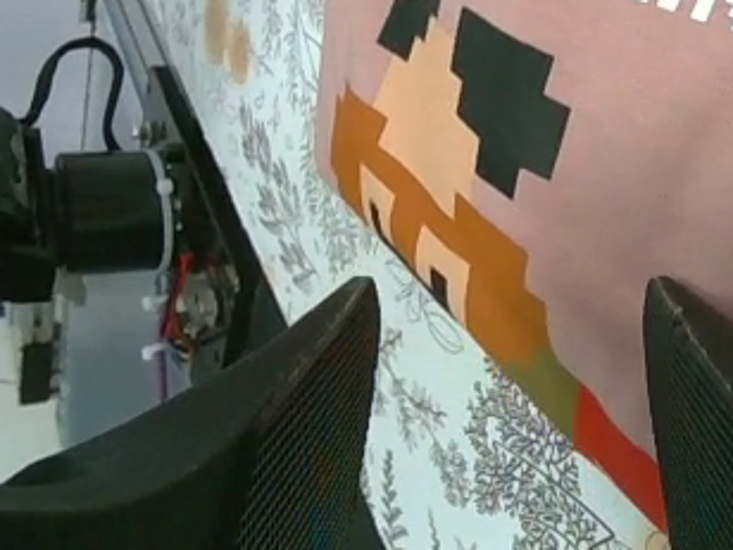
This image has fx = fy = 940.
Q1. Estimate how far from the lens the spot at column 467, row 70 is. Use inches.
A1. Around 7.4 inches

Q2. Find the distance between the spot at column 510, row 129 and the camera. Use inches.
A2. Around 6.8 inches

Q3. Is the separation between the spot at column 243, row 196 and the camera under 9 inches? (Y/N)
A3. N

Q4. Determine whether the spot at column 669, row 501 is located at a distance greater than 2.9 inches from the camera. (Y/N)
A4. Y

Q5. distance from camera to the spot at column 674, row 175? Use inches.
A5. Around 5.3 inches

Q6. Let me know the depth of the spot at column 262, row 48. Use inches.
A6. Around 15.5 inches

